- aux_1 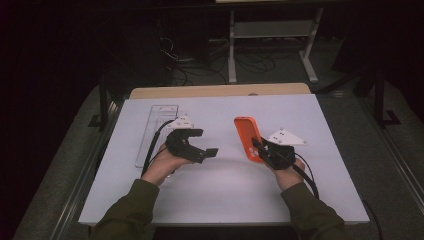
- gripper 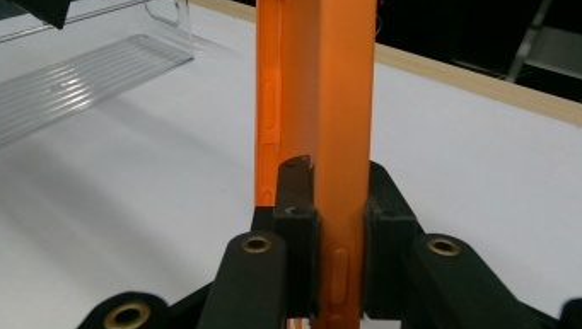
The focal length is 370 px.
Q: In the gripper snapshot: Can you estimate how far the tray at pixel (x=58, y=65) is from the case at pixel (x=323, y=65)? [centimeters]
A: 34.3 centimetres
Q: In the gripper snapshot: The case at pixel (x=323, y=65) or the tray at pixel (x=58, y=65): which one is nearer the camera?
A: The case
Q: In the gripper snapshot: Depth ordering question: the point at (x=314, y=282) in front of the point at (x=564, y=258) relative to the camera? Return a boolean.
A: True
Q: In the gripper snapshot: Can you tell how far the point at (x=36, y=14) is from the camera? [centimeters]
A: 17.2 centimetres
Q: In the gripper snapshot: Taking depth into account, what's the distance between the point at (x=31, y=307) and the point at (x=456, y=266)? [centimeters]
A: 20.4 centimetres
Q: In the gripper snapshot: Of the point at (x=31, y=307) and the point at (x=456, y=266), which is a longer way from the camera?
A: The point at (x=31, y=307)
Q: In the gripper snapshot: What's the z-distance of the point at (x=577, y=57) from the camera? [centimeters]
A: 133.4 centimetres
